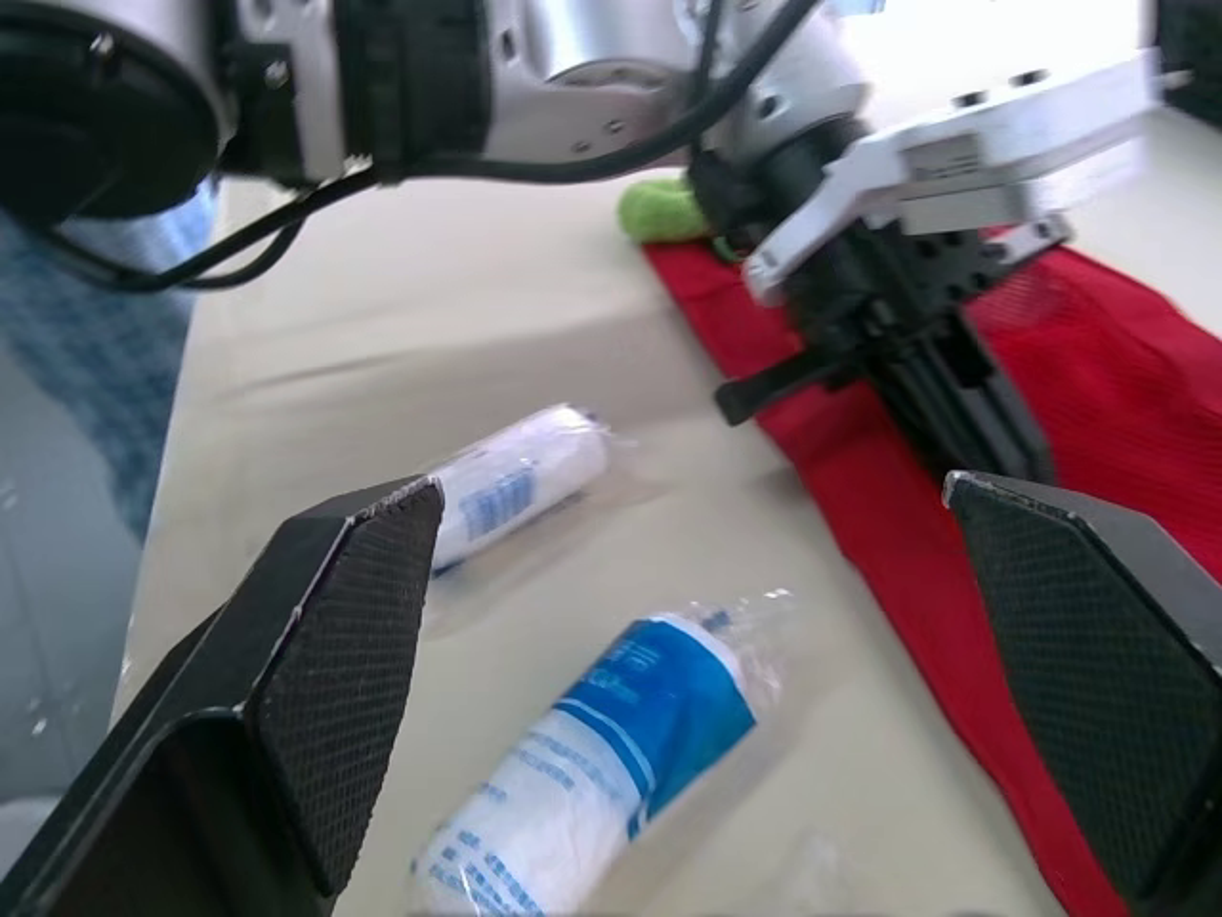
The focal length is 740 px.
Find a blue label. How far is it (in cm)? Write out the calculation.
Position in the image: (617, 742)
Edge pixels: (598, 662), (699, 774)
Size in pixels = sqrt((699 - 598)^2 + (774 - 662)^2) = 151 px
Real size: about 3.5 cm
Depth = focal length * real size / size in pixels = 740 * 3.5 / 151 = 17.2 cm
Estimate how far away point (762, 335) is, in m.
0.294
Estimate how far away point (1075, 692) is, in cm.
7.4
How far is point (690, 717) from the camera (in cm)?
17.0
